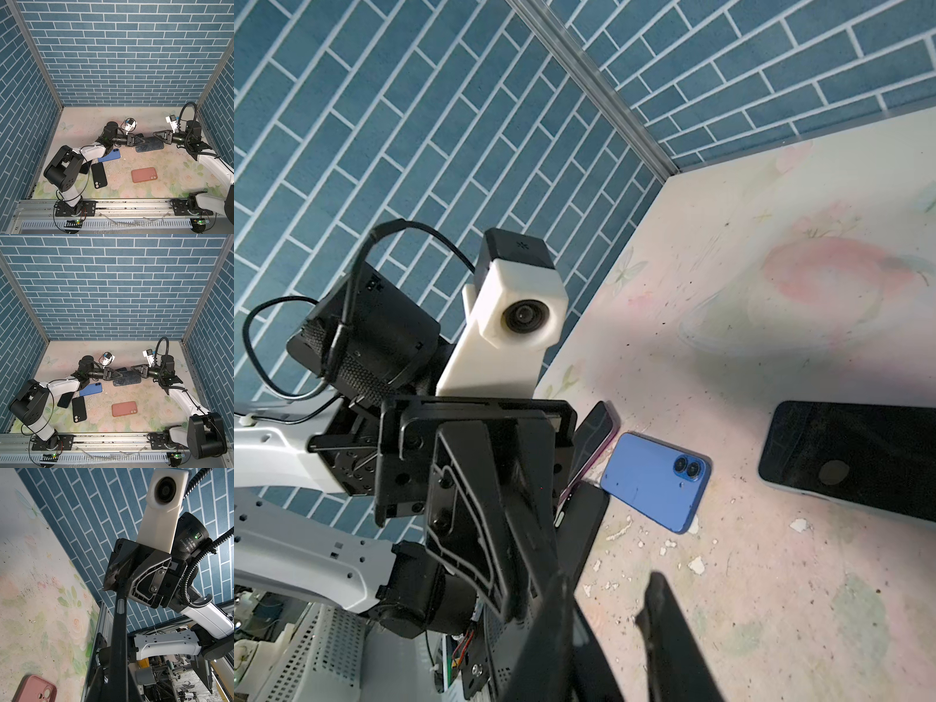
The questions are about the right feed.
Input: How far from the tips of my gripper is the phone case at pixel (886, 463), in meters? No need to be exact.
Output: 0.26
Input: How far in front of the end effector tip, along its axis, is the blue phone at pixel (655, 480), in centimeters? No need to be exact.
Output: 26
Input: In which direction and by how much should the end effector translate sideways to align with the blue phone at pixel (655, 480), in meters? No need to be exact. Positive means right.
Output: 0.06
